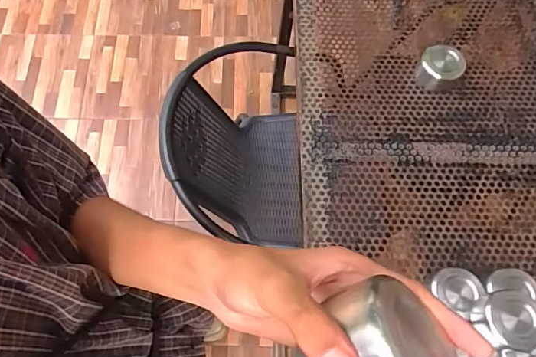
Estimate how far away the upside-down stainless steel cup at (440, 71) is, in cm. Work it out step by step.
Opposite edges: (415, 69), (466, 69)
Actual size ≈ 10.1 cm
Size in pixels = 466 - 415 = 51 px
Focal length ≈ 440 px
Distance from the camera = focal length · actual size / size in pixels = 440 · 10.1 / 51 = 87.1 cm
